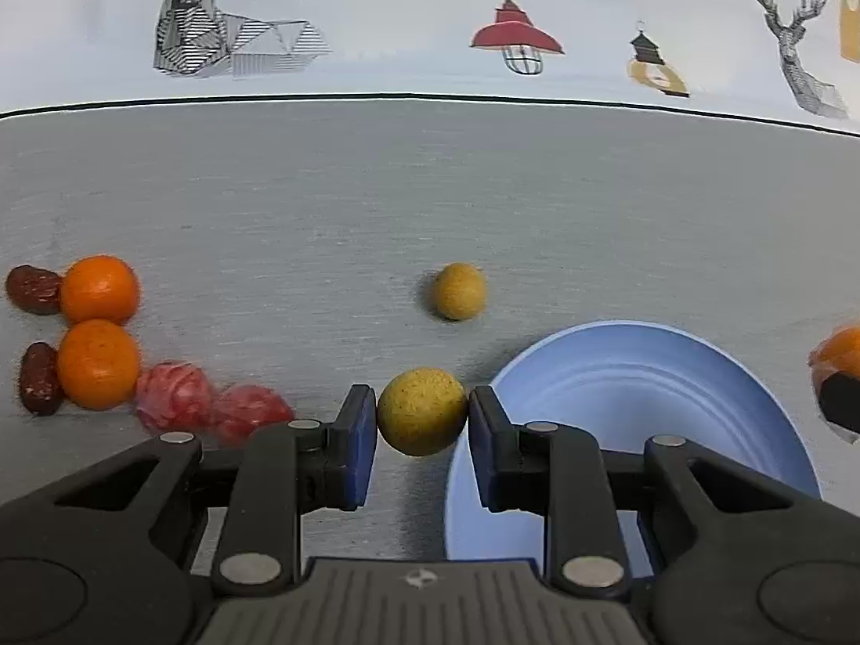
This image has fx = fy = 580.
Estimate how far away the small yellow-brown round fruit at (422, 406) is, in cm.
15.2
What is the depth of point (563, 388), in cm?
26.6
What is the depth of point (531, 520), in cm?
22.9
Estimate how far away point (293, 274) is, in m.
0.288
